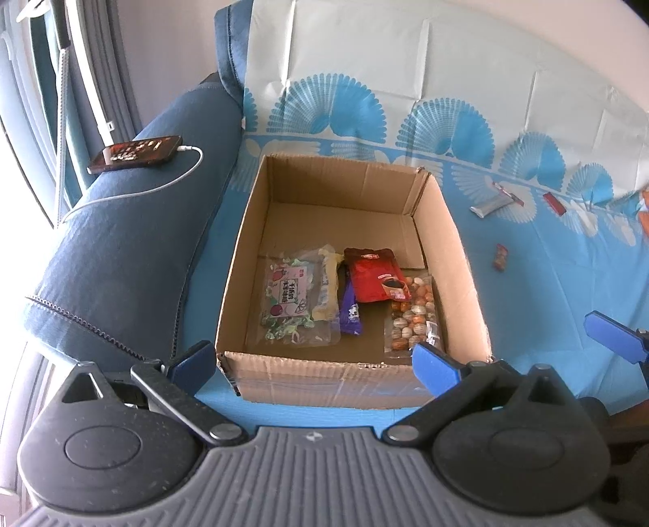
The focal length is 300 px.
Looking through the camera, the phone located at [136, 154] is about 402 mm away.
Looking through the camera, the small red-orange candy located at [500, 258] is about 534 mm away.
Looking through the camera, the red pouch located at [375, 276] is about 424 mm away.
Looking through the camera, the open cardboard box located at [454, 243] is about 385 mm away.
